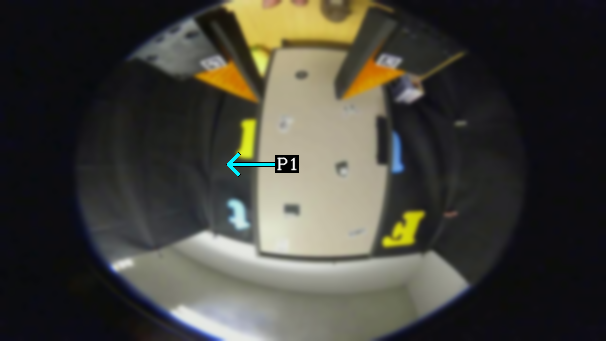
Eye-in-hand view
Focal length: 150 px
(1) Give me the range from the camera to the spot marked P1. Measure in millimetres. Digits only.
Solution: 1063
